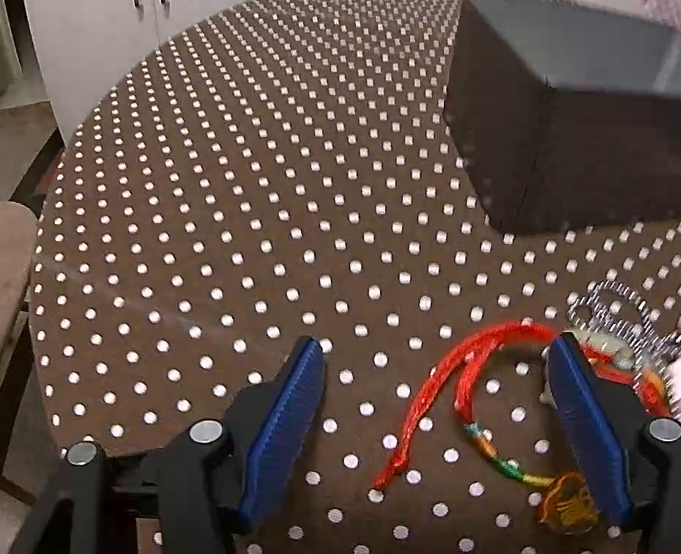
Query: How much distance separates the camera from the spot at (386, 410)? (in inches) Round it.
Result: About 5 in.
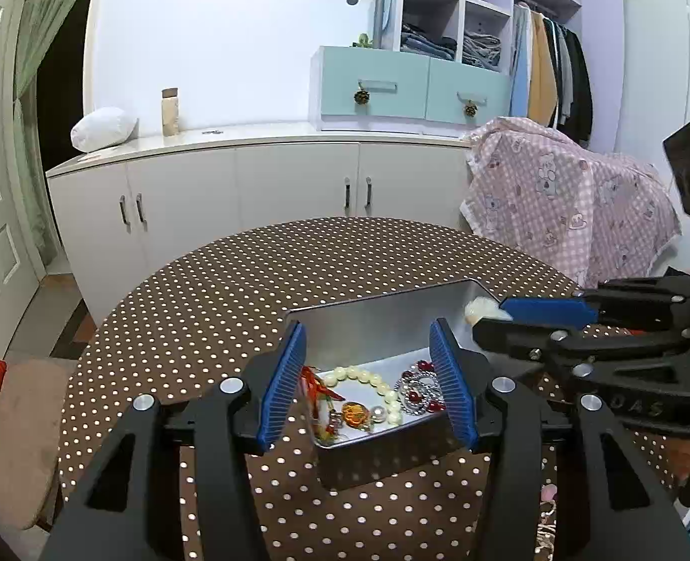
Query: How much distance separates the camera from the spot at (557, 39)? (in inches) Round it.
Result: About 30 in.
